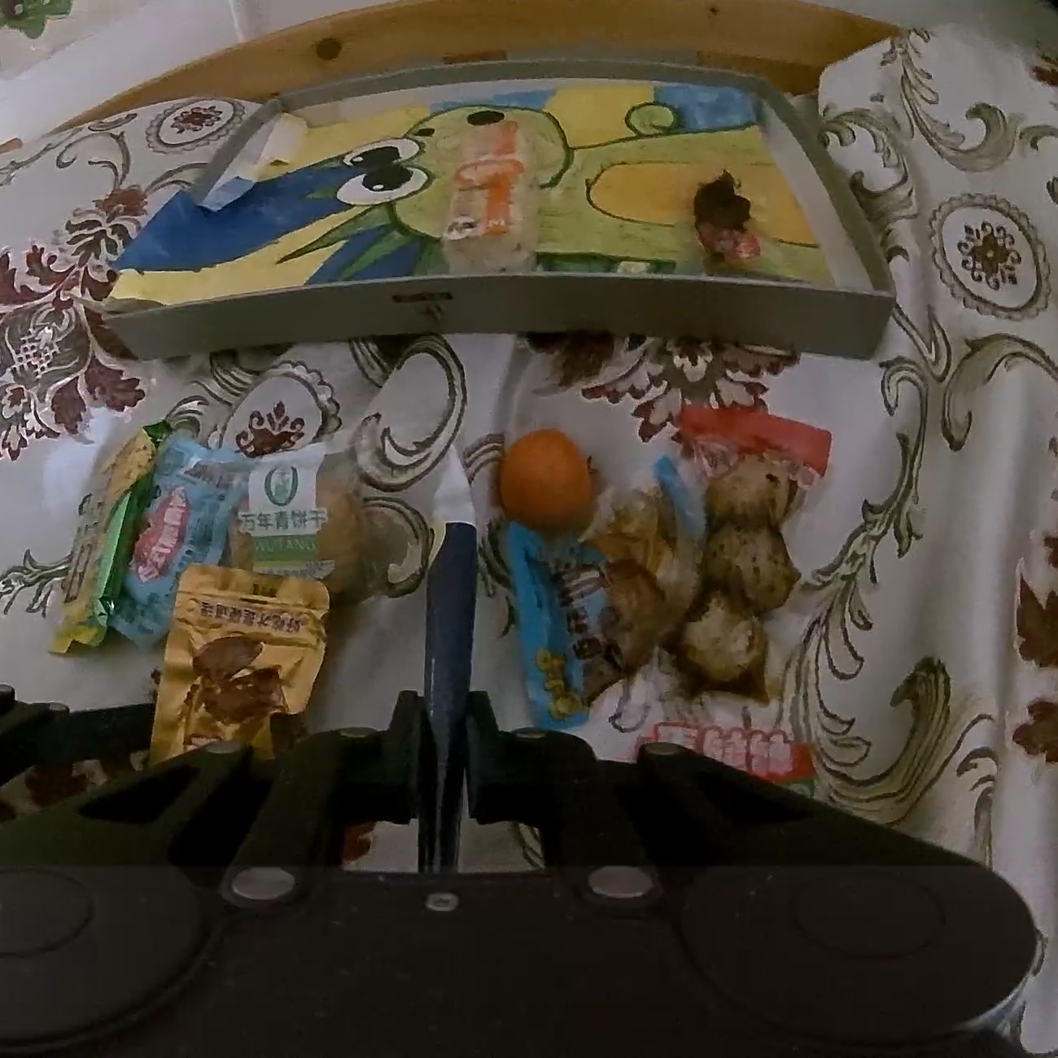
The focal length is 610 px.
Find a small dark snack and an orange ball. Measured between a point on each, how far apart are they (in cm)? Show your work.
Small dark snack: at (722, 212), depth ≈ 23.5 cm
Orange ball: at (547, 481), depth ≈ 21.0 cm
Gap across the image ≈ 17.0 cm
Depth gap = 23.5 - 21.0 = 2.5 cm
Total distance = √(gap across the image² + depth gap²) = √(17.0² + 2.5²) = 17.2 cm
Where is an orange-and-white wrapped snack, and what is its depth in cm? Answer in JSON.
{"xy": [486, 196], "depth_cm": 23.0}
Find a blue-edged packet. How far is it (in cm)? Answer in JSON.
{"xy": [567, 619], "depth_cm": 19.9}
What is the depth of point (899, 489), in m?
0.19
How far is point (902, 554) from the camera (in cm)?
18.4
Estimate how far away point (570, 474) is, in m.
0.21
